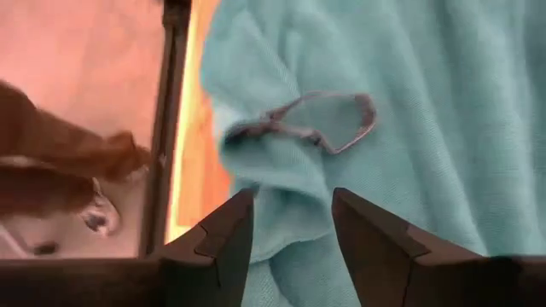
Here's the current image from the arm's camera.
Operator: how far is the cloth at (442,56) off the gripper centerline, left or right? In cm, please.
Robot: 11.1 right
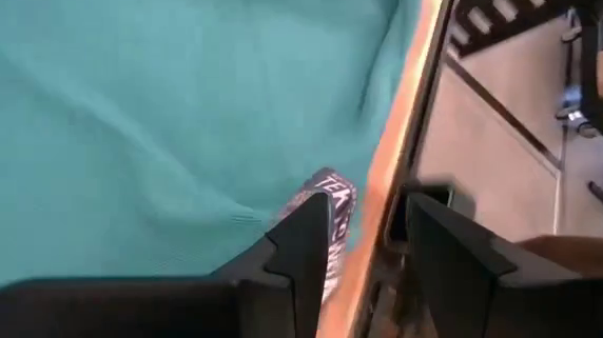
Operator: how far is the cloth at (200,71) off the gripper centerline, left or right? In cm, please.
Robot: 9.7 left
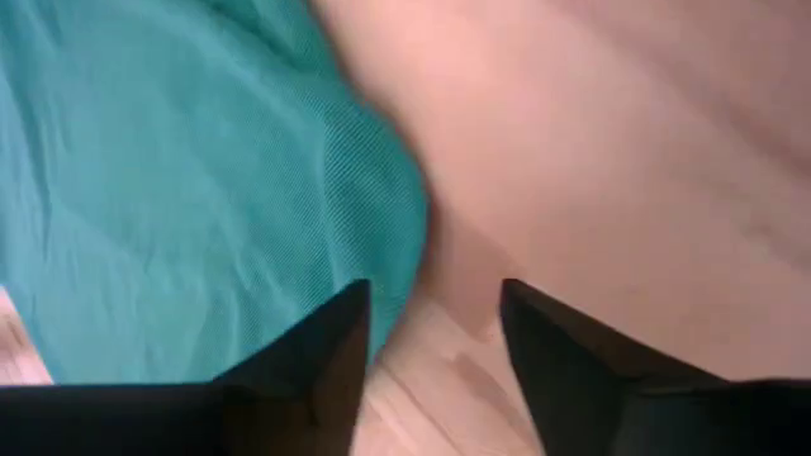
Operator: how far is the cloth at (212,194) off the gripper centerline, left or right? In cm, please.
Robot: 10.7 left
